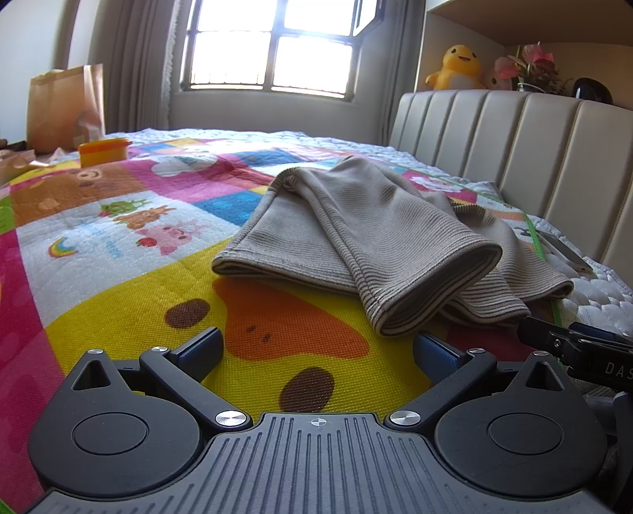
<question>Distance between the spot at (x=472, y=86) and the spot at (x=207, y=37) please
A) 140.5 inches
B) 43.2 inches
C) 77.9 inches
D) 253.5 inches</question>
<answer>C)</answer>
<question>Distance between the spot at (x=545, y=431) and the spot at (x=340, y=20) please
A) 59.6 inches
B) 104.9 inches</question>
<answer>B)</answer>
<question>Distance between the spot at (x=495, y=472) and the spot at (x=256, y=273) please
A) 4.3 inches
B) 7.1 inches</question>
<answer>B)</answer>
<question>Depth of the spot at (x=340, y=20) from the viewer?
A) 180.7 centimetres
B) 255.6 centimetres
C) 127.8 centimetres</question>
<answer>A)</answer>
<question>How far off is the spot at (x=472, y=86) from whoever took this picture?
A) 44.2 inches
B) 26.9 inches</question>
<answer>A)</answer>
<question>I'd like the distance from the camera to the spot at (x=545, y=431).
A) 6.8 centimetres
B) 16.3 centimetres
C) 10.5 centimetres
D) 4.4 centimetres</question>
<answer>D)</answer>
